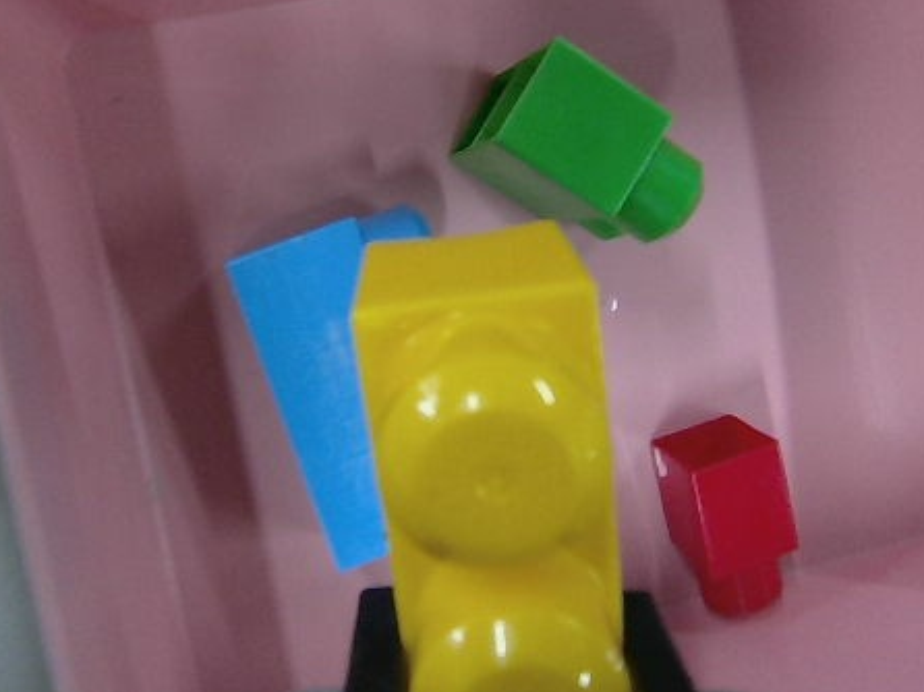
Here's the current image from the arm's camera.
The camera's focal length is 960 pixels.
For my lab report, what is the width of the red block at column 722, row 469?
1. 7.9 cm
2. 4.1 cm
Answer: 2. 4.1 cm
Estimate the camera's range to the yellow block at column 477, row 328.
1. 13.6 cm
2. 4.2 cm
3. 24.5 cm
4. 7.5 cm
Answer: 1. 13.6 cm
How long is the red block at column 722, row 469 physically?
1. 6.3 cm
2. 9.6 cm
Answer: 1. 6.3 cm
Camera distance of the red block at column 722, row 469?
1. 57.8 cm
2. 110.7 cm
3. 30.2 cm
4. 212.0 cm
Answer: 3. 30.2 cm
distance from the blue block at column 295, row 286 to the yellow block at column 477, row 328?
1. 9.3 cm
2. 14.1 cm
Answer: 2. 14.1 cm
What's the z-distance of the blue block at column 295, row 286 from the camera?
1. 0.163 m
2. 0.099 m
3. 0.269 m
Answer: 3. 0.269 m
